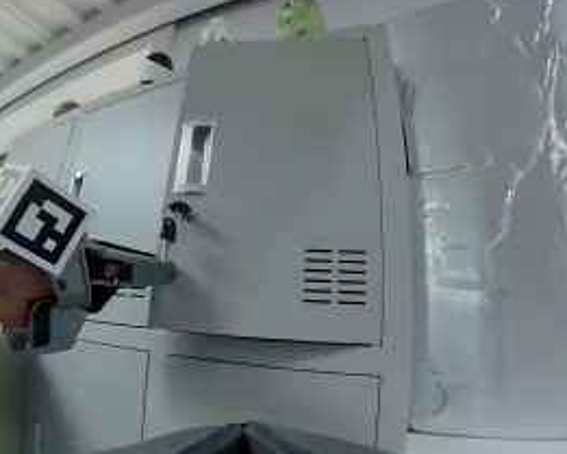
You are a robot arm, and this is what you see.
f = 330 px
> please estimate depth for the point at <24, 424>
40.2 cm.
> is the point at <418, 415> nearer to camera compared to the point at <496, 174>
Reply YES or NO.
YES.
> checking depth order, the point at <85, 66> or the point at <216, 376> nearer the camera?
The point at <216, 376>.
> Next, the distance between the point at <216, 376> and the point at <85, 66>.
181.0 cm.
> Let me check the distance from the point at <418, 415> to the point at <448, 413>.
3.5 cm.
> What is the distance between the camera and the point at <459, 229>?
39.5 cm.
> Does the point at <448, 413> lie beyond 80 cm of the camera? Reply YES or NO.
NO.
